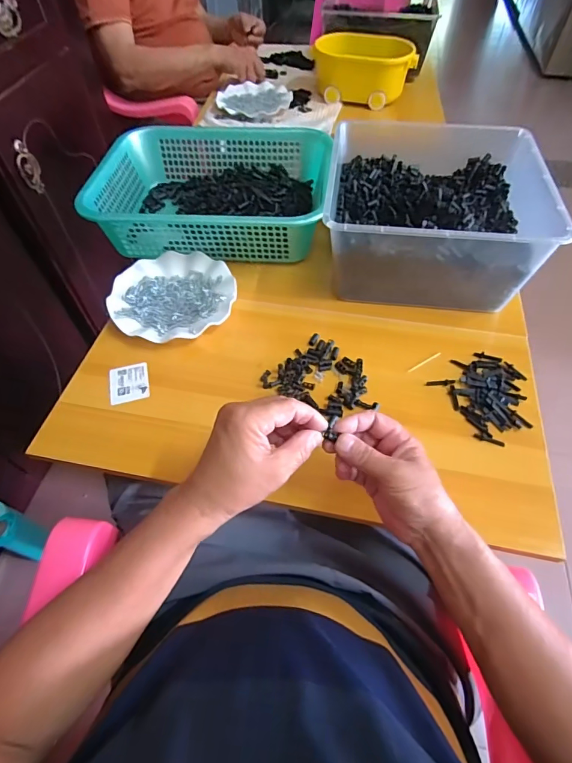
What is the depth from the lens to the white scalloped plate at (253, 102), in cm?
102.9
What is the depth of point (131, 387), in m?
0.544
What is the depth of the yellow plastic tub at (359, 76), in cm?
99.3
